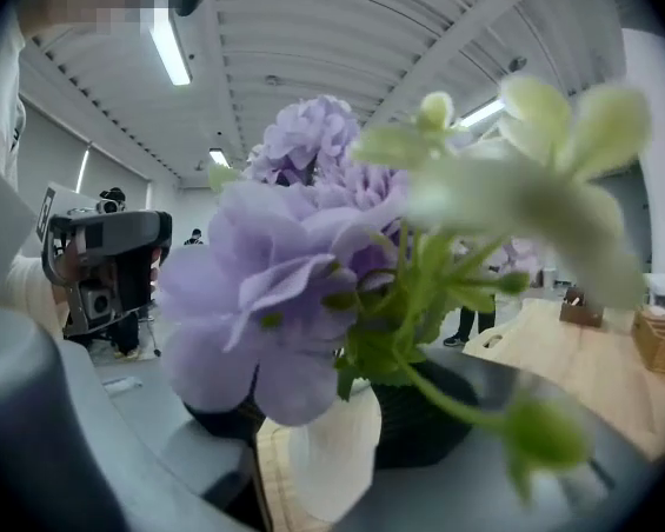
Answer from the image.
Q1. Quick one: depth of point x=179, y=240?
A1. 3.32 m

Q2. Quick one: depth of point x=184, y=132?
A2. 1.77 m

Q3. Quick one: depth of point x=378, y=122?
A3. 1.83 m

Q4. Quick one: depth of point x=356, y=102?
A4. 1.68 m

